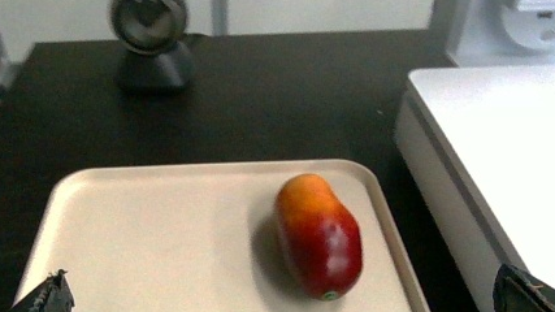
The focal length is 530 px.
Q: Check: the beige tray seen at (170, 277) lies to the left of the end effector? (Y/N)
A: Y
Q: Would the gripper still be short of the beige tray seen at (170, 277) after advancing 50 cm in the direction it points? (Y/N)
A: N
Q: Compute the distance from the fingertips to the dark red mango seen at (317, 234). Report lengths in centimetres. No need to be exact. Tell me briefly.
A: 28 cm in a straight line.
